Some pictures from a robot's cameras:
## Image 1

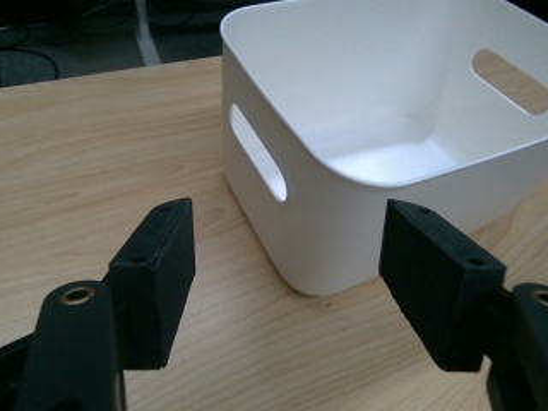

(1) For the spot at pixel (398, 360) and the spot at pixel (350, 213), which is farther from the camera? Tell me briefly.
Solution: My answer is the spot at pixel (398, 360).
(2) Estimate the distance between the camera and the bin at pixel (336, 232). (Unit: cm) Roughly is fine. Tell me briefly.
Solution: 21 cm from the camera.
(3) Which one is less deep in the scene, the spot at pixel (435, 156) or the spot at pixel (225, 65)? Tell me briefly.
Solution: The spot at pixel (225, 65) is the nearer one.
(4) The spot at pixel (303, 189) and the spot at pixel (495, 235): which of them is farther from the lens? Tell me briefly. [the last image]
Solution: The spot at pixel (495, 235), I'd say.
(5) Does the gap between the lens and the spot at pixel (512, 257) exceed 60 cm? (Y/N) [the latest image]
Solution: N.
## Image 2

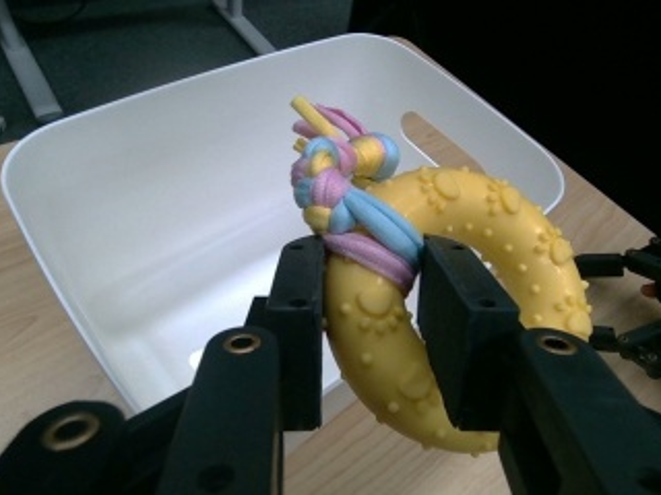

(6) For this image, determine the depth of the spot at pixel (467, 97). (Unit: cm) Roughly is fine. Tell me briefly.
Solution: Close to 29 cm.
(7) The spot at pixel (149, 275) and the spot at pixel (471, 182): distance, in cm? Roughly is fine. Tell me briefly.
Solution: Roughly 27 cm.
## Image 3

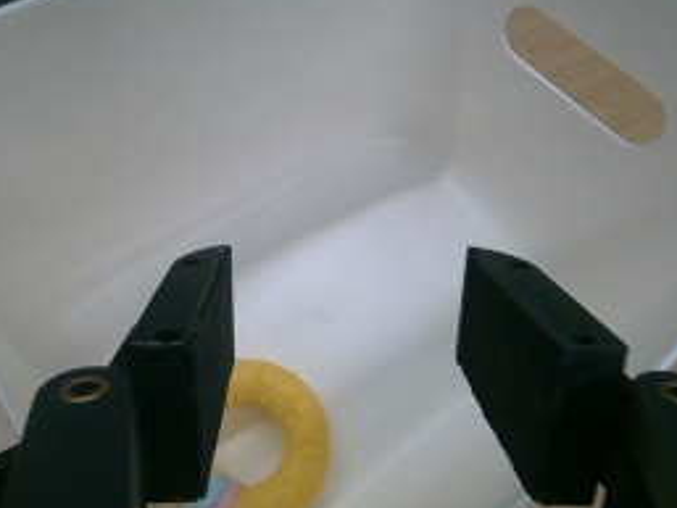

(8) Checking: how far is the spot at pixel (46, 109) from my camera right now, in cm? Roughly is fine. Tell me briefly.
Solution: About 18 cm from the camera.
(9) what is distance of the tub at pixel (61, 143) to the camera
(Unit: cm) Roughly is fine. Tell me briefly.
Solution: Somewhere near 20 cm.
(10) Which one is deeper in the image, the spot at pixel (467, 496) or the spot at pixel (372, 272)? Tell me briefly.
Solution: That's the spot at pixel (372, 272).
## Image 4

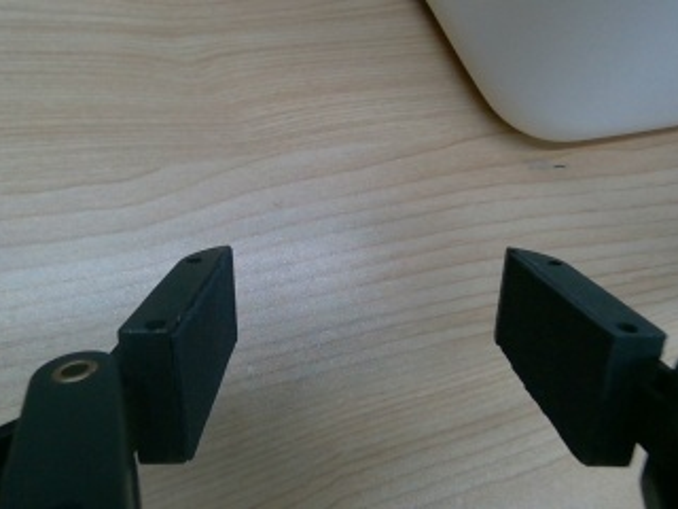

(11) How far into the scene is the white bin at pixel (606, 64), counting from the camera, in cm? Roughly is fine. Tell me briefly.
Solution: Around 15 cm.
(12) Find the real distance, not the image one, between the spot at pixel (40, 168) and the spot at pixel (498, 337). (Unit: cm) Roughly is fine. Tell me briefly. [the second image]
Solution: About 22 cm apart.
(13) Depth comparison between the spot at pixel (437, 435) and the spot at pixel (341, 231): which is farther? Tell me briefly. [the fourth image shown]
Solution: That would be the spot at pixel (341, 231).
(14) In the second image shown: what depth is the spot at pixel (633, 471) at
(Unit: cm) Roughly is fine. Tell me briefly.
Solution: Maybe 5 cm.
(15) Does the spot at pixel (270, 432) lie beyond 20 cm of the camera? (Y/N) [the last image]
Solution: N.
